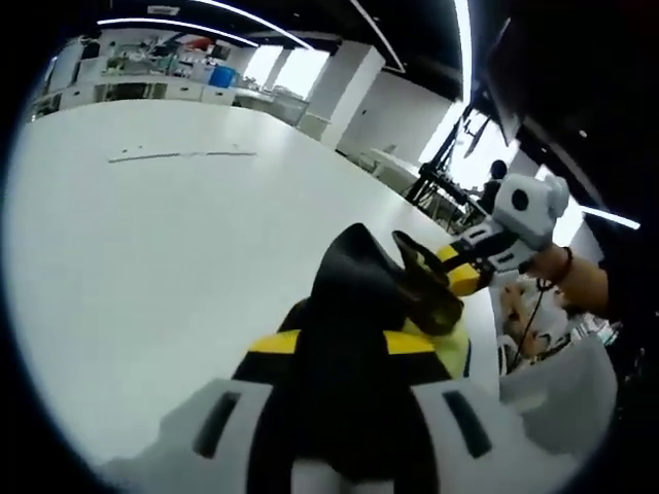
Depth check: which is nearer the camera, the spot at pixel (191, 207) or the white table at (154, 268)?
The white table at (154, 268).
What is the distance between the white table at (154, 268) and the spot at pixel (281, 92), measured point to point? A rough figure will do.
290 cm.
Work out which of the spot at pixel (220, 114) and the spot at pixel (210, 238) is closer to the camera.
The spot at pixel (210, 238).
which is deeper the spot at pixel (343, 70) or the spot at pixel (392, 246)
The spot at pixel (343, 70).
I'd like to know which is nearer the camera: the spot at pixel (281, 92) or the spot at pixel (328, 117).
The spot at pixel (281, 92).
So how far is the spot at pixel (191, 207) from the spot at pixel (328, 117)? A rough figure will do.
432 cm.
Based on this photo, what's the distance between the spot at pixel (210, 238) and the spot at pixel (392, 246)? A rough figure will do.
27 cm.
